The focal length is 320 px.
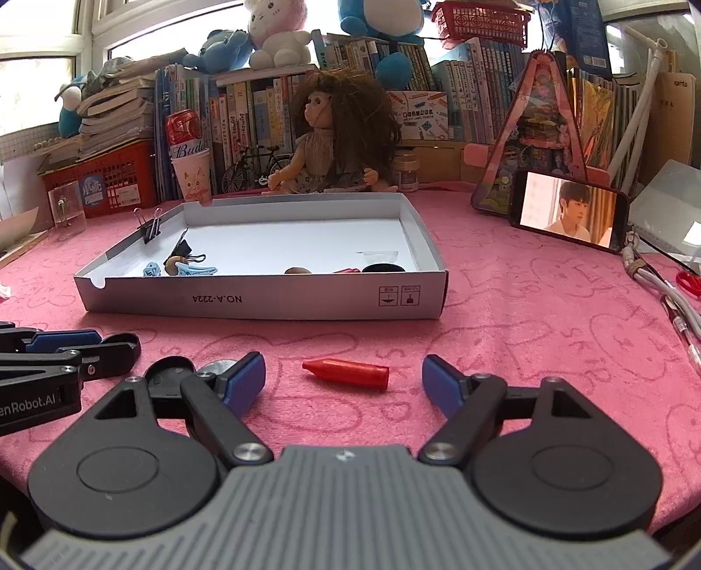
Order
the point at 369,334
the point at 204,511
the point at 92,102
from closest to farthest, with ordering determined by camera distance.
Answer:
the point at 204,511
the point at 369,334
the point at 92,102

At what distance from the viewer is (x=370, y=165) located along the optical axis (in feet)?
1.599

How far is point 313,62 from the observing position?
570mm

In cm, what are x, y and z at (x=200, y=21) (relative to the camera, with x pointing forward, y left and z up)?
(60.9, 39.3, 69.9)

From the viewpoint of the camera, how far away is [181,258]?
27.0 cm

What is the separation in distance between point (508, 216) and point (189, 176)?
534 mm

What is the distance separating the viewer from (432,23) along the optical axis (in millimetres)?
567

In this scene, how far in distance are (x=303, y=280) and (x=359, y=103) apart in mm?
360

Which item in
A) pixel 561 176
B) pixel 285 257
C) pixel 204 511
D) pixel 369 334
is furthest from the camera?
pixel 561 176

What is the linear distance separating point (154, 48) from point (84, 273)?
83.7 cm

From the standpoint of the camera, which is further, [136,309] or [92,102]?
[92,102]

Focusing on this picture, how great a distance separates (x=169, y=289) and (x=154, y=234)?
17.6cm

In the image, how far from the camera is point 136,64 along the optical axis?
48.3 cm

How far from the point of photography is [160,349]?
18.6 centimetres

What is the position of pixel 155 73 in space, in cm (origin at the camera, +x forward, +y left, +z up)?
(50.6, 40.7, 43.9)

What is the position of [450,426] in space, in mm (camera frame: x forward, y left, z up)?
(65, -23, -33)

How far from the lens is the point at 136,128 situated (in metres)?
0.504

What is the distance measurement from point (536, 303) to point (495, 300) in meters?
0.035

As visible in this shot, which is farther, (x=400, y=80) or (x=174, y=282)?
(x=400, y=80)

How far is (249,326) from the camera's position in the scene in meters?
0.210

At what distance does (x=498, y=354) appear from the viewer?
17.4cm

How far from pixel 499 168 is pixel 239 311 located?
38.1 cm

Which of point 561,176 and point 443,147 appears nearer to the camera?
point 561,176
